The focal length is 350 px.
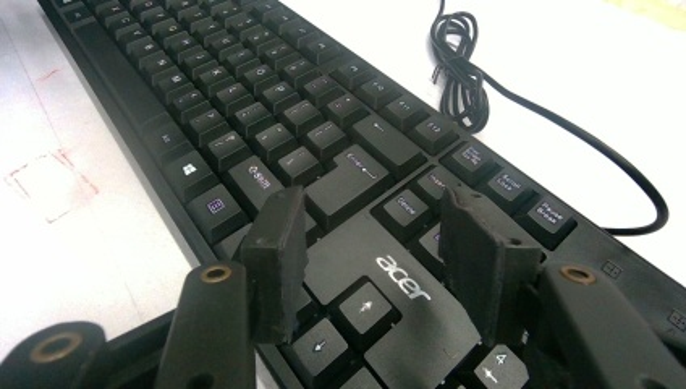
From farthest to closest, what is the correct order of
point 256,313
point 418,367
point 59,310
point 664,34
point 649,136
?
point 664,34, point 649,136, point 59,310, point 418,367, point 256,313

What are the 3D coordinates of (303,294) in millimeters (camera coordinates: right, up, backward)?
(-13, -35, -122)

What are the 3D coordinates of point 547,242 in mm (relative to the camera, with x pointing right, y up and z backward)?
(78, -18, -133)

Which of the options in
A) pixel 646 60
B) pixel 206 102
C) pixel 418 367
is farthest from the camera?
pixel 646 60

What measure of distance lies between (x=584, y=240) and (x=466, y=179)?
1.94 inches

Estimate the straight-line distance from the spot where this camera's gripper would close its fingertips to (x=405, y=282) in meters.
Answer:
0.031

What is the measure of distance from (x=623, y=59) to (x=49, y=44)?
396 mm

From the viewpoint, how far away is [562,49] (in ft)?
0.821

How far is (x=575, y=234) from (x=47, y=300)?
0.207 m

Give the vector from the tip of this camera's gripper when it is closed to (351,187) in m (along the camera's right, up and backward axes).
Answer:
(-0.005, 0.009, -0.031)

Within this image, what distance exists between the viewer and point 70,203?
16.2 cm

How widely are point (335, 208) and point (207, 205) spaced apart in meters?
0.051

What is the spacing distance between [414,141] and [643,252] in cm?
11.3

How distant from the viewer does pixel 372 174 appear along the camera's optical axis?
0.147 m

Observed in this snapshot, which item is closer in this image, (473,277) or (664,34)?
(473,277)

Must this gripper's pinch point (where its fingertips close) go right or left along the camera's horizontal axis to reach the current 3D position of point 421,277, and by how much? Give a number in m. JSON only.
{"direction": "right", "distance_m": 0.020}

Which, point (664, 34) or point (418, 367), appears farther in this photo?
point (664, 34)

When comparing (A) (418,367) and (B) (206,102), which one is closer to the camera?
(A) (418,367)

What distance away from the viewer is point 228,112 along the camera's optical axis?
0.564 feet

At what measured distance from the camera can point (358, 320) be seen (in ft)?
0.376

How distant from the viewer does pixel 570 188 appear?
0.174 meters

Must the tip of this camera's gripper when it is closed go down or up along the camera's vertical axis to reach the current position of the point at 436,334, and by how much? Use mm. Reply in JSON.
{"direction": "down", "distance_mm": 40}

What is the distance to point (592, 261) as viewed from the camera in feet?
0.424

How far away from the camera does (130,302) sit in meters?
0.136

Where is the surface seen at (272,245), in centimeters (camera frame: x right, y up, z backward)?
(-1.4, -1.1, -7.2)

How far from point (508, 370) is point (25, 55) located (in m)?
0.317

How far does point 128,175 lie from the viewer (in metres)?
0.172
